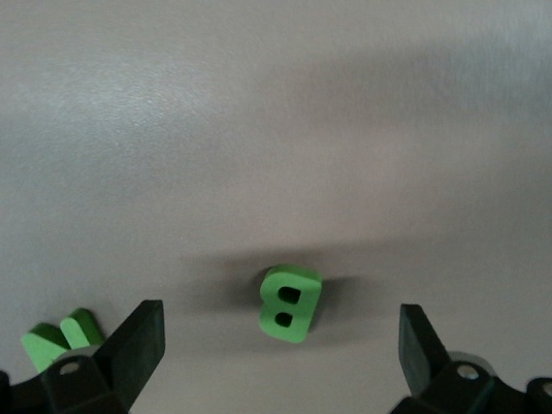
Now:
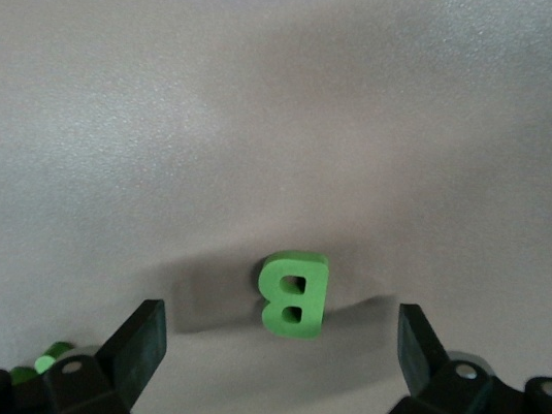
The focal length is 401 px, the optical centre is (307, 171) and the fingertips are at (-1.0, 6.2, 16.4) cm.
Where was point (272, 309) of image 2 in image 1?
[268, 312]
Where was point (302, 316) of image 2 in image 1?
[292, 322]
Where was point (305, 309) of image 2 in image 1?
[296, 316]
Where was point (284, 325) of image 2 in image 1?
[275, 327]
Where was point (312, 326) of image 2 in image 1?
[299, 332]
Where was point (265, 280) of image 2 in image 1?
[266, 287]
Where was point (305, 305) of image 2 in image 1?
[296, 313]
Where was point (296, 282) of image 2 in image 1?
[292, 293]
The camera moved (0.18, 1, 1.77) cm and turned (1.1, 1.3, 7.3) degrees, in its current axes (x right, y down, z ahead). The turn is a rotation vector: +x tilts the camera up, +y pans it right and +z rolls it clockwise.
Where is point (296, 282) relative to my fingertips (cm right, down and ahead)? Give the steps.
Match in image 1: (292, 293)
Lens distortion: small, but there's too little parallax to triangulate reliably
Estimated depth ≈ 15.3 cm
Right of the camera = (x - centre x) · depth / focal length = (296 - 307) · 15.3 / 401 = -0.4 cm
Down from the camera = (y - centre y) · depth / focal length = (282 - 171) · 15.3 / 401 = 4.2 cm
Offset = (right, down, depth) - fingertips = (-0.4, 4.2, 15.3) - (-1.0, 6.2, 16.4) = (0.6, -2.0, -1.1) cm
Between the fingers? no
